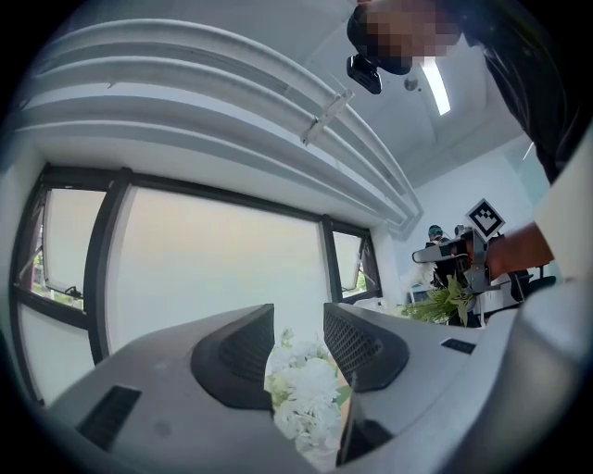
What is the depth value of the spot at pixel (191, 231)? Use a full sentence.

In this image, the depth of the spot at pixel (191, 231) is roughly 711 mm.

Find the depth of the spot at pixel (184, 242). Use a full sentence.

The spot at pixel (184, 242) sits 675 mm from the camera.

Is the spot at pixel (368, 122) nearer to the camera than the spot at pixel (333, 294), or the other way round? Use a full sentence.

Between the spot at pixel (333, 294) and the spot at pixel (368, 122), the one more in the foreground is the spot at pixel (333, 294).

